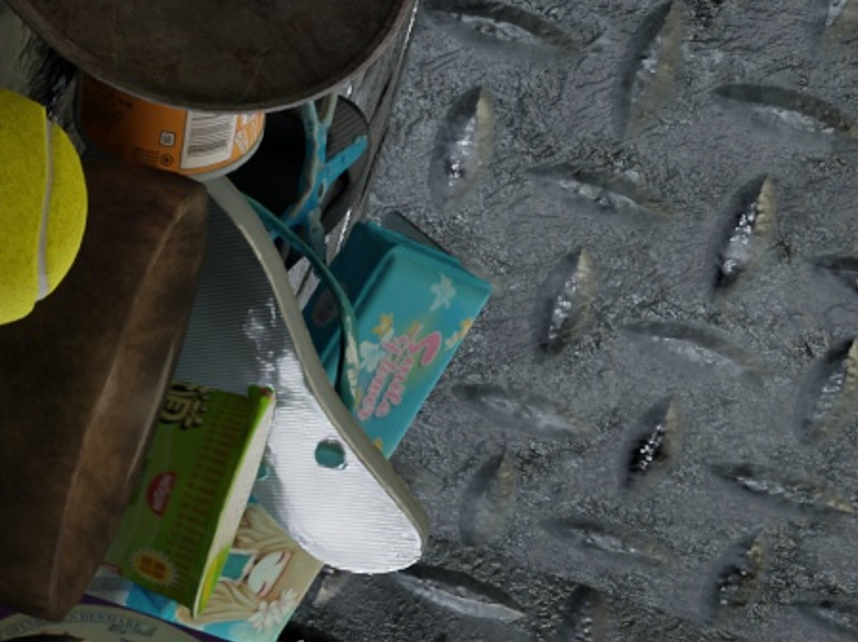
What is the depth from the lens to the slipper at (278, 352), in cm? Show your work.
Edges: (205, 181), (416, 562)
True span across the line of sight ≈ 19.3 cm
Span in pixels = √((416 - 205)² + (562 - 181)²) = 436 px
Focal length ≈ 1750 px
Depth = focal length · true span / span in pixels = 1750 · 19.3 / 436 = 77.5 cm
